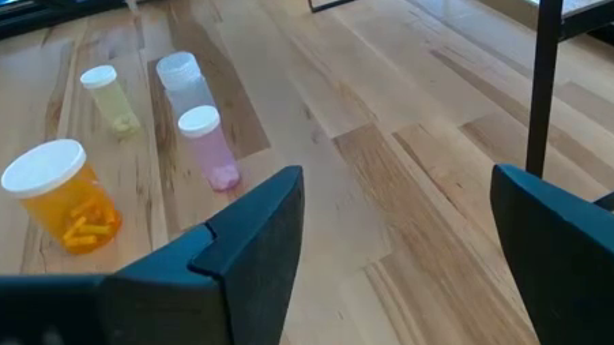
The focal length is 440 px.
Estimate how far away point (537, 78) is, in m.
0.184
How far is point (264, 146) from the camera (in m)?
0.359
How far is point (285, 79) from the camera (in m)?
0.436
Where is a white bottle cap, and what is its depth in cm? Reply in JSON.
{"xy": [49, 162], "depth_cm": 26.9}
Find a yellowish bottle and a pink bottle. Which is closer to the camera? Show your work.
Yellowish bottle: at (101, 77), depth ≈ 36.4 cm
Pink bottle: at (200, 119), depth ≈ 29.4 cm
Compare the depths: 29.4 < 36.4
Answer: pink bottle
